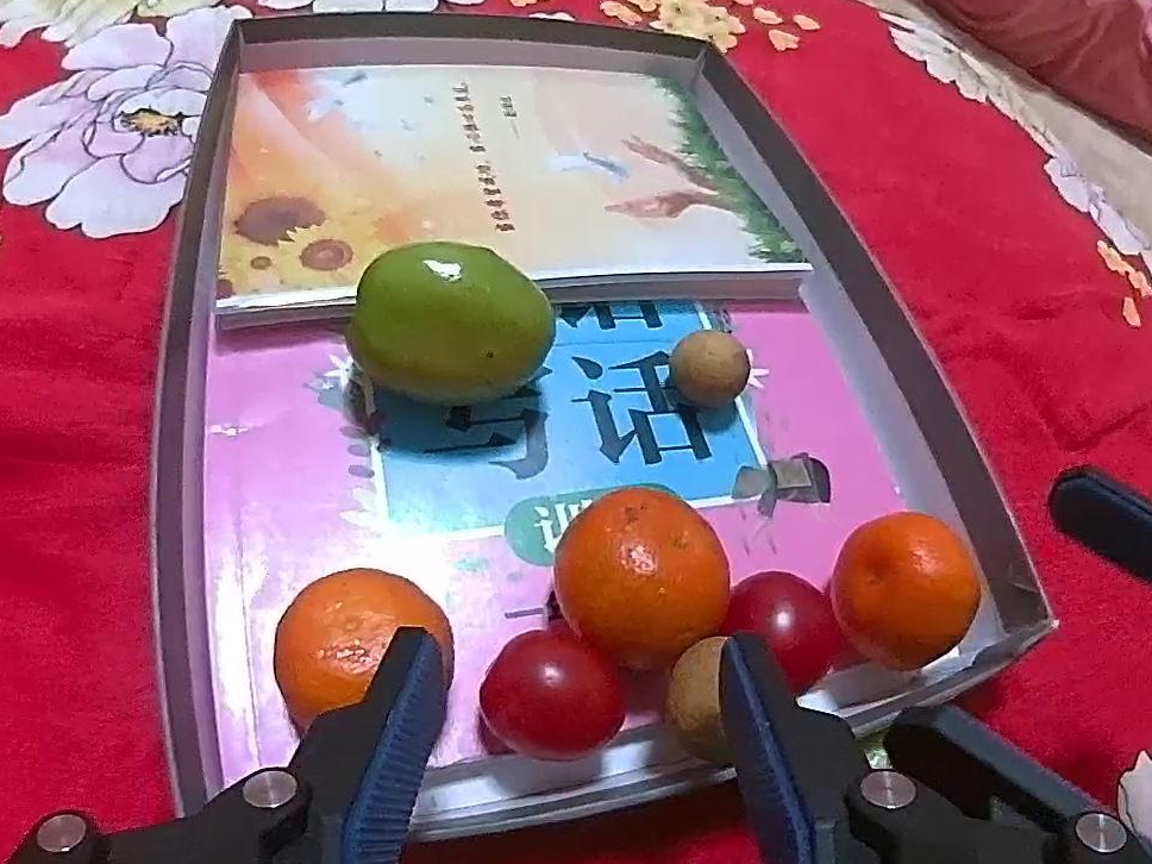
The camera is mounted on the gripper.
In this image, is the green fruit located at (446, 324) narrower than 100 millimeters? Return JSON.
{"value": true}
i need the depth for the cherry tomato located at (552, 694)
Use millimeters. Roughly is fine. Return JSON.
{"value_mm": 145}
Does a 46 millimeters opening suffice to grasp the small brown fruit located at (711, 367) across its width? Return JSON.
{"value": true}
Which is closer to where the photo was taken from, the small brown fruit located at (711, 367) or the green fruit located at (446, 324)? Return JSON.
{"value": "green fruit"}
